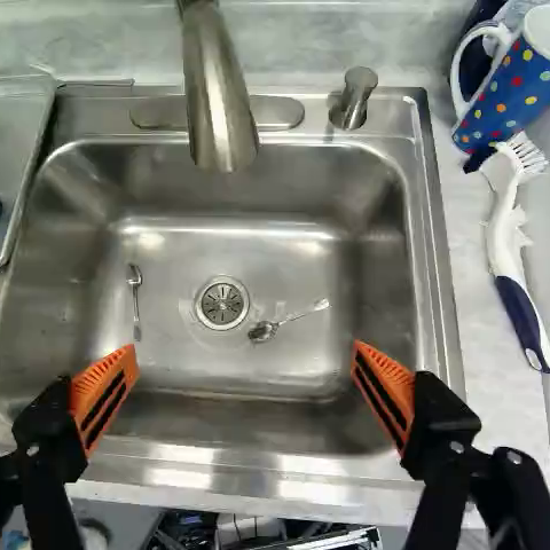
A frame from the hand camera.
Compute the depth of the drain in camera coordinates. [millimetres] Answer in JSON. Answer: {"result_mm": 576}
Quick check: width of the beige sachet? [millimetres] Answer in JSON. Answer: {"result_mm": null}
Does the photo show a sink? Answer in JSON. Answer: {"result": true}
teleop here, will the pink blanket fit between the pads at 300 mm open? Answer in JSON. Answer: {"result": null}
